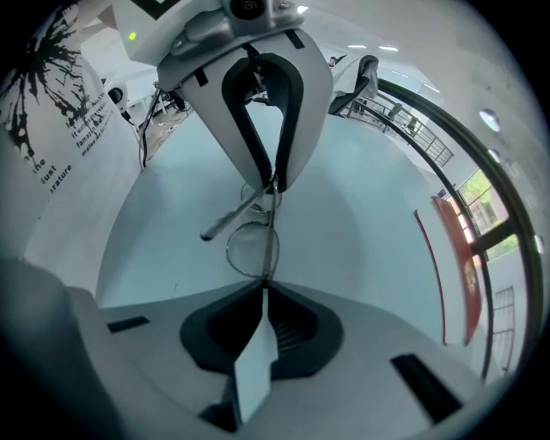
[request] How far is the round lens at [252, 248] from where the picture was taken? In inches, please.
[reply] approx. 5.2 in
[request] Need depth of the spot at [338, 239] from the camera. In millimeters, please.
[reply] approx. 142 mm
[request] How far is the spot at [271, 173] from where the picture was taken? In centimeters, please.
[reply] approx. 8.9 cm
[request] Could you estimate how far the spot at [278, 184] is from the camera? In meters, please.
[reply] approx. 0.090 m
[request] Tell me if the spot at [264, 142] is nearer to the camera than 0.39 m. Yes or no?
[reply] yes
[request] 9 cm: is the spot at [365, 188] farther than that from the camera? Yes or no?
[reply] yes
